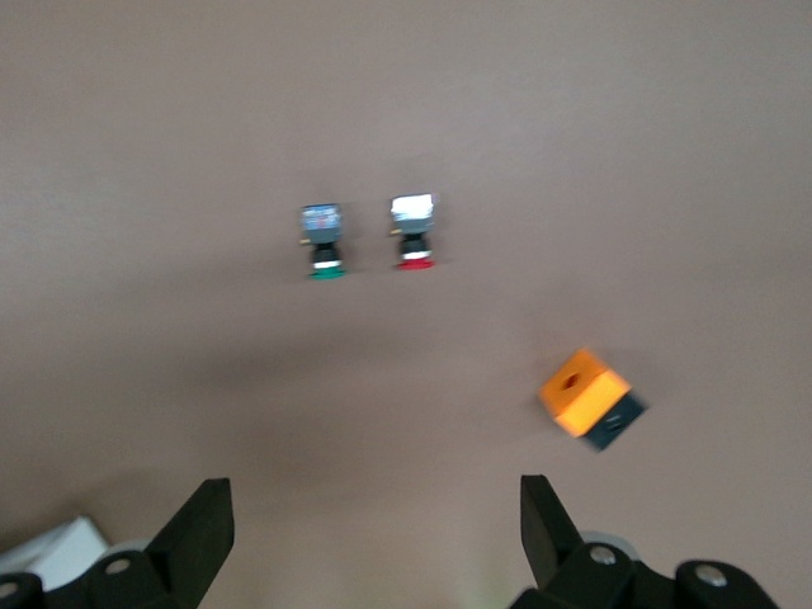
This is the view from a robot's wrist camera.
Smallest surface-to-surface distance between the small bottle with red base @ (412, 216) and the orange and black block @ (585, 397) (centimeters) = 19.0
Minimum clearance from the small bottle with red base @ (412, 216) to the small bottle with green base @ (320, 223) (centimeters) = 5.3
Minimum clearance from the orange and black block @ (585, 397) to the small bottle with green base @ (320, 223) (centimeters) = 26.1
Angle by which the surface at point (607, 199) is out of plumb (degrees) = 90
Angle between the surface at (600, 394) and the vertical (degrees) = 81
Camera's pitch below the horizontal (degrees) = 76
